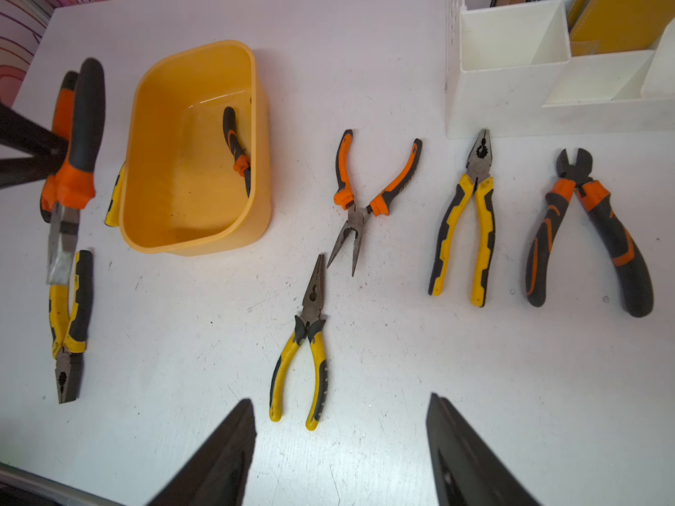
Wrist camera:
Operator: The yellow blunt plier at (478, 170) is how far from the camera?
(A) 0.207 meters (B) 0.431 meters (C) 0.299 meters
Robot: C
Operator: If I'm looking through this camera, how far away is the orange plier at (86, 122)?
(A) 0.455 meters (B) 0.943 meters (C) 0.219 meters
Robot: C
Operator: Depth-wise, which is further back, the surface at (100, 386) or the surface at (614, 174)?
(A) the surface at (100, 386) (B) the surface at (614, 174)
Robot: A
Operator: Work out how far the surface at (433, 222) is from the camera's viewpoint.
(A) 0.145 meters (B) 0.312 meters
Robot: B
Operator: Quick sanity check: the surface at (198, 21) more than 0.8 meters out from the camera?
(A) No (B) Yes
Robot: A
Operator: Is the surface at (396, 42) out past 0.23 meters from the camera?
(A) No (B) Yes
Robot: B
